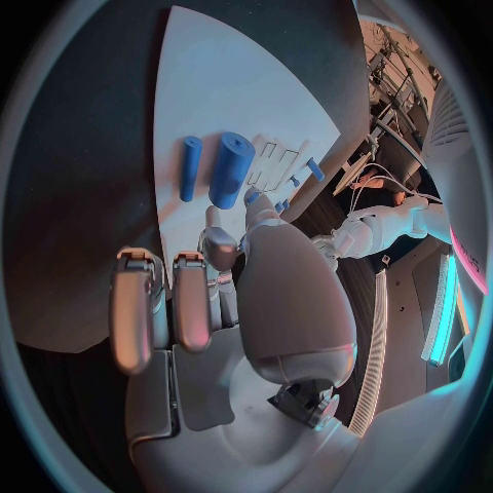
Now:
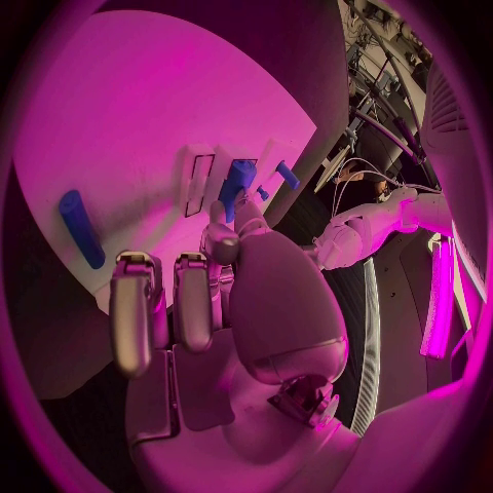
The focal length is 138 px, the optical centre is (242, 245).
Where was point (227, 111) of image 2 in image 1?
[285, 116]
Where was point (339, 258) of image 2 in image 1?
[352, 247]
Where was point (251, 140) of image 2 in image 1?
[294, 138]
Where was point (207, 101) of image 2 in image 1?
[277, 108]
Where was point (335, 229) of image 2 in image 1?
[351, 223]
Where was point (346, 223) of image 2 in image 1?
[361, 219]
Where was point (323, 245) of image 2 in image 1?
[339, 235]
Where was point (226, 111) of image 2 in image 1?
[284, 116]
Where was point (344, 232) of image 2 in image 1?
[358, 226]
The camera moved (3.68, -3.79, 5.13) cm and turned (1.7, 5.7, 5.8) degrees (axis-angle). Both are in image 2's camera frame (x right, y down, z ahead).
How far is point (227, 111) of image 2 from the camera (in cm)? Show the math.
Same point in image 1: (285, 116)
Lens distortion: too large to triangulate
Depth by eye ≈ 8.9 cm
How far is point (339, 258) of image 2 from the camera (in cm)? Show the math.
Same point in image 1: (352, 247)
Lens distortion: too large to triangulate
Depth by eye ≈ 28.0 cm
